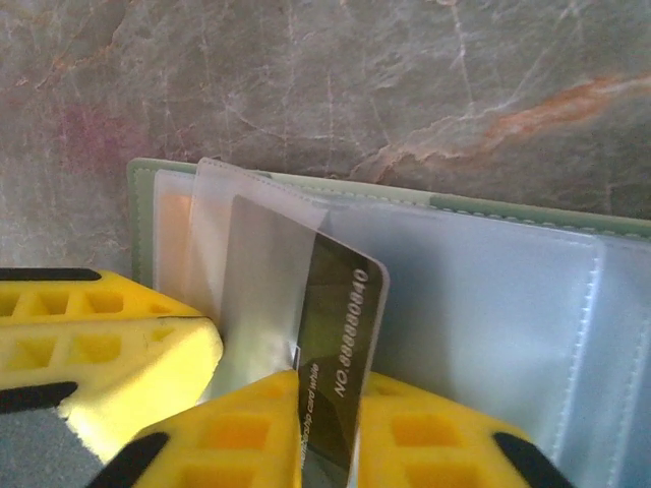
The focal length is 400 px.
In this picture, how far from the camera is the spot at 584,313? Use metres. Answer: 0.068 metres.
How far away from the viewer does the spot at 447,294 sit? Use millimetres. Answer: 80 millimetres.
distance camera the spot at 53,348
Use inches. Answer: 3.5 inches.
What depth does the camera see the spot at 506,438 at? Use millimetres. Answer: 62 millimetres.
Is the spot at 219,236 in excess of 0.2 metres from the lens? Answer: No.
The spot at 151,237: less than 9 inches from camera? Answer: Yes.
